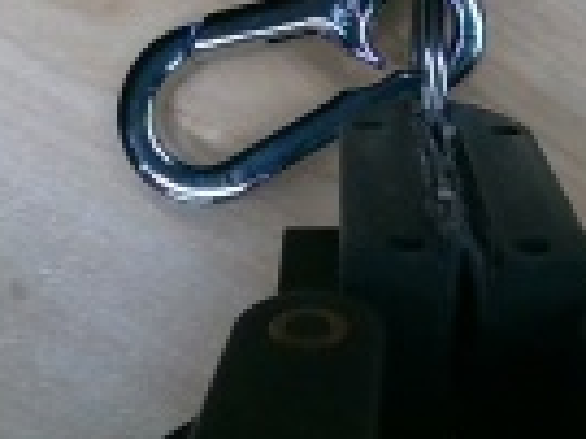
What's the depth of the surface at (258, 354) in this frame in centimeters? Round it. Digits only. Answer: 7
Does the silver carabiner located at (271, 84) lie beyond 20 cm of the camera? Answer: No.
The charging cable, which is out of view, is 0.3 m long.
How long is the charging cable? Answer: 0.3 m
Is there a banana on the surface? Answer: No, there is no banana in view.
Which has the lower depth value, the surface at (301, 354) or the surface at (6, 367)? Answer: surface at (301, 354)
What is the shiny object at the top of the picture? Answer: It is a silver metal carabiner clip.
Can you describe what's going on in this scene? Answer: A shiny metal carabiner lies on a pale, wood-like surface. Dark gripper-like parts fill the lower right, with their tips close to the metal piece at the top. The image is somewhat blurry and the dark parts show little detail.
